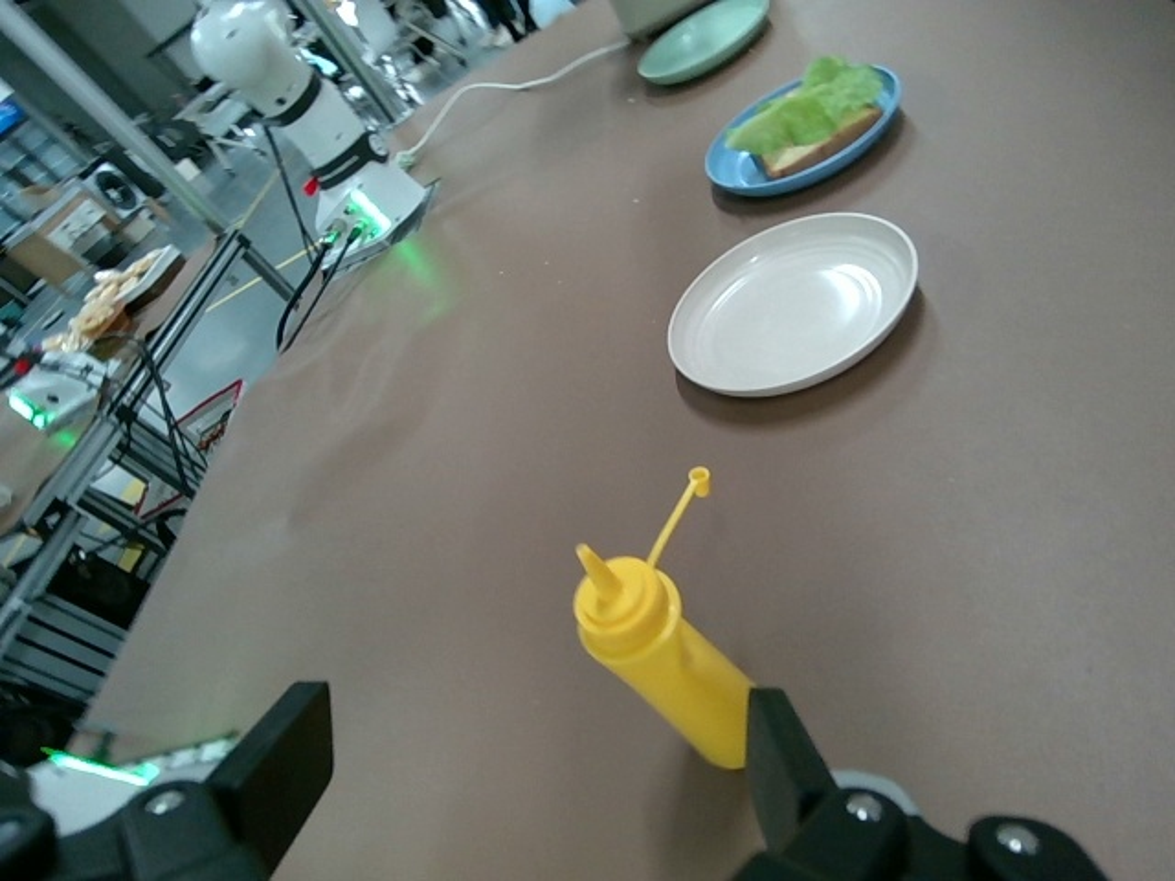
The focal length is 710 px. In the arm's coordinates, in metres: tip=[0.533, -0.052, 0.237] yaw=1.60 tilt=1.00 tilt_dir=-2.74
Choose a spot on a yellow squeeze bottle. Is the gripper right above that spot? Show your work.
Yellow squeeze bottle: at (634, 632)
Going straight down, the gripper lands: below the picture
Offset right in the picture: about -0.022 m
Offset up in the picture: about 0.073 m
Picture right, in the arm's axes = (cos(yaw), sin(yaw)) = (cos(1.60), sin(1.60)) = (-0.029, 1.000)
Picture up, in the arm's axes = (-sin(yaw), cos(yaw)) = (-1.000, -0.029)
Move = offset right * picture right + offset up * picture up = -0.022 * (-0.029, 1.000) + 0.073 * (-1.000, -0.029) = (-0.072, -0.024) m
Target = tip + move = (0.533, -0.052) + (-0.072, -0.024) = (0.461, -0.076) m
Distance to move = sqrt((-0.072)^2 + (-0.024)^2) = 0.076 m
Lined up (within 0.02 m)? 0.076 >= 0.02, so no
